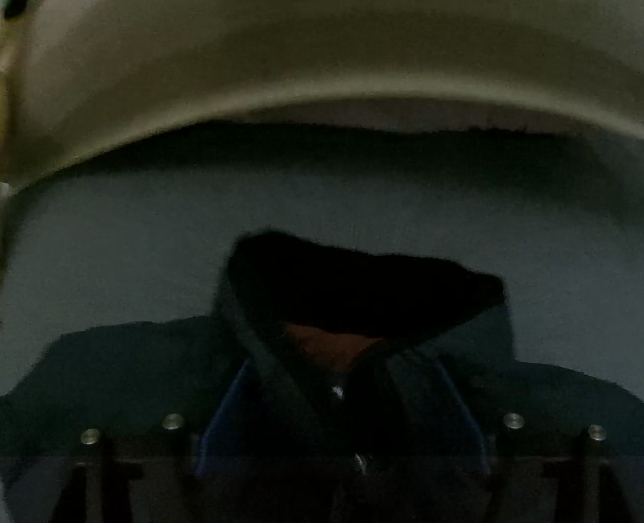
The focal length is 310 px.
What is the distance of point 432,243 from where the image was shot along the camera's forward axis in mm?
168

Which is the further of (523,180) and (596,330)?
(523,180)

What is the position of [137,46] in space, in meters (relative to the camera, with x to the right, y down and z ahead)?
(-0.159, -0.184, 0.181)

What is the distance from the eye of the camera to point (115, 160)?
0.773 ft

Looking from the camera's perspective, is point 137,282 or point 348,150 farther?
point 348,150

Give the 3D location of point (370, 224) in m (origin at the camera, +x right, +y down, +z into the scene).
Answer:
(0.028, -0.022, 0.177)

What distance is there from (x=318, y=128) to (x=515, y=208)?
16.1 cm

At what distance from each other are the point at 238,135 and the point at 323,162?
0.267 feet

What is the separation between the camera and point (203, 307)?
154mm

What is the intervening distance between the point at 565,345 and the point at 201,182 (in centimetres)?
25.7

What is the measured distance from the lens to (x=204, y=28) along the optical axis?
0.171 m

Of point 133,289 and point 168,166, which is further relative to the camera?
point 168,166

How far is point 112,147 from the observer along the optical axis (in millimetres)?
249

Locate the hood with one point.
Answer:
[358,283]

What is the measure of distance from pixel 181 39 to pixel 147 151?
0.105m

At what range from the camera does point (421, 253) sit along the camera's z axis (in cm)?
16.4

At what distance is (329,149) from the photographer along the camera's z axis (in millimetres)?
217

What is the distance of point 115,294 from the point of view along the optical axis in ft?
0.530
